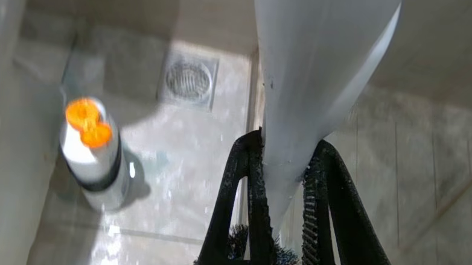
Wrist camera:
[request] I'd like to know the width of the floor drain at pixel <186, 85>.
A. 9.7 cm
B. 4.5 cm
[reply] A. 9.7 cm
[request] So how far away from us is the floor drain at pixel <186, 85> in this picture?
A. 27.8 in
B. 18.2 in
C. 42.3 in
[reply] A. 27.8 in
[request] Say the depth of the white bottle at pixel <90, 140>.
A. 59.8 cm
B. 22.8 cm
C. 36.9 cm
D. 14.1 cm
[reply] C. 36.9 cm
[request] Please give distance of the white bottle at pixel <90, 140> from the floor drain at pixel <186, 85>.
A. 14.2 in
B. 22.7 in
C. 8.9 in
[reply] A. 14.2 in
